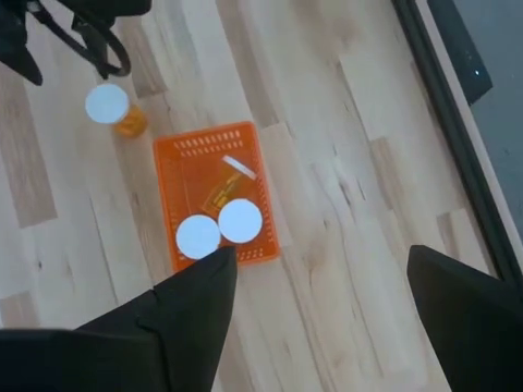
**Would you need to slide right to line up with the orange basket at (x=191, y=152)? Reply YES or NO.**
NO

**Give me the in-plane correction for aiming the gripper at the white cap at (x=106, y=99).**
Shift it 20.7 cm to the left and 2.2 cm up.

**What's the approach-axis offset to the orange basket from the fingertips?**
About 32.0 cm along the axis.

